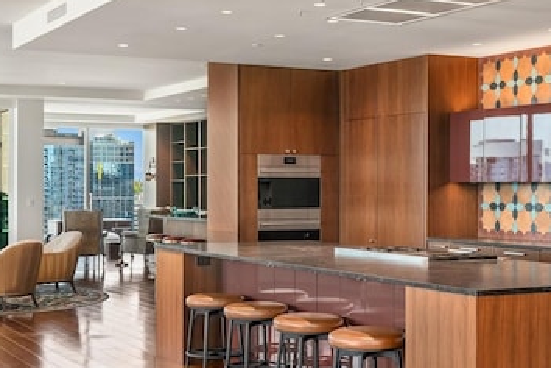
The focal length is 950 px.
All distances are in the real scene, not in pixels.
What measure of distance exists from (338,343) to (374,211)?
485 cm

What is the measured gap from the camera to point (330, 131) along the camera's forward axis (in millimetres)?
10301

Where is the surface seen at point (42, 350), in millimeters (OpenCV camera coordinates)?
(-1969, 1404, 8031)

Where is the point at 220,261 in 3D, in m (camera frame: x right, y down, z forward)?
(-0.44, 0.62, 7.61)

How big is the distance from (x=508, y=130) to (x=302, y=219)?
2.51m

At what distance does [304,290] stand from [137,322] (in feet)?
12.2

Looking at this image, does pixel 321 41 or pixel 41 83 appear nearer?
pixel 321 41

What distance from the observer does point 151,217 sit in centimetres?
1543

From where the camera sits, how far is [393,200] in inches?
377

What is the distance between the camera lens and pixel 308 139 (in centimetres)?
1016

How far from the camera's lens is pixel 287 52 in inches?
355

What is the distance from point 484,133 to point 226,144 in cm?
268

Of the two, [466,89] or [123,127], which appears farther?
[123,127]

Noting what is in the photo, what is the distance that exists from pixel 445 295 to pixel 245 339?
234 cm

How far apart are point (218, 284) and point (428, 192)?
8.52ft

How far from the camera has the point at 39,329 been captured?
922 cm

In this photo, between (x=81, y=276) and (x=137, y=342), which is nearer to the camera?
(x=137, y=342)

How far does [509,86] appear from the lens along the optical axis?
907 centimetres

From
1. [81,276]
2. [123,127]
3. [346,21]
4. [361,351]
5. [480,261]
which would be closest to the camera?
[361,351]

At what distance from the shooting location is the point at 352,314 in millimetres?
5925

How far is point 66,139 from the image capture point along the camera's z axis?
19.7 meters

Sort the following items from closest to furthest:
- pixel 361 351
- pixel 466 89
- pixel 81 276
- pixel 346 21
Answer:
pixel 361 351, pixel 346 21, pixel 466 89, pixel 81 276

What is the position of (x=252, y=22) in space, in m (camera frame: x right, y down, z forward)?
(-0.18, -1.26, 7.45)
